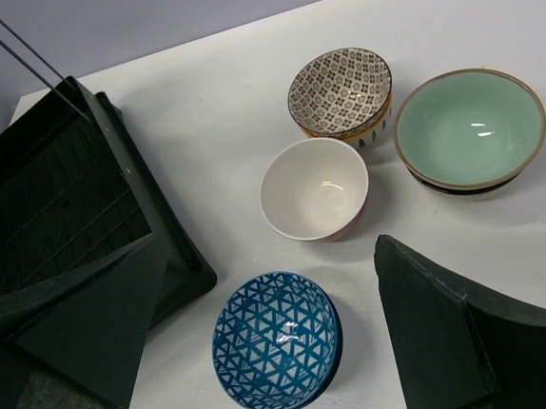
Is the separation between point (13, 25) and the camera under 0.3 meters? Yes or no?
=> No.
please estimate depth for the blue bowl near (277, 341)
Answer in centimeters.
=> Somewhere near 37.0 centimeters.
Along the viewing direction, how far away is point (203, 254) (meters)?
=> Estimated at 0.475 meters.
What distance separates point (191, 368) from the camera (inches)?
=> About 16.5 inches.
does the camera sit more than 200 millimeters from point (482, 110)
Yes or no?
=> Yes.
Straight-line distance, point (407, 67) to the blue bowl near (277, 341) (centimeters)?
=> Roughly 36.6 centimeters.
